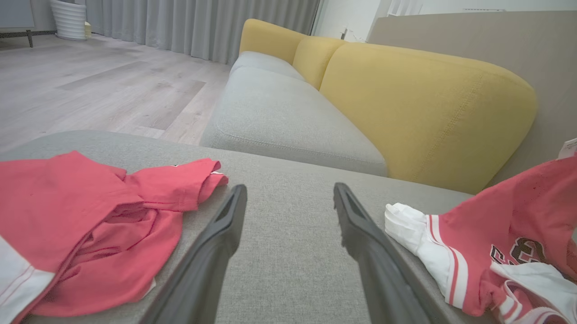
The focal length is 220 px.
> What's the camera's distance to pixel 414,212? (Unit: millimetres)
Approximately 313 mm
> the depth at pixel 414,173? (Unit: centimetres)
Approximately 66.1 cm
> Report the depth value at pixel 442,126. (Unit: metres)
Approximately 0.586 m
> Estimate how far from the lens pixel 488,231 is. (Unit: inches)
Approximately 12.8 in
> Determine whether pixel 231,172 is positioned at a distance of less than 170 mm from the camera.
No
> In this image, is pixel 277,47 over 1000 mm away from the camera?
Yes
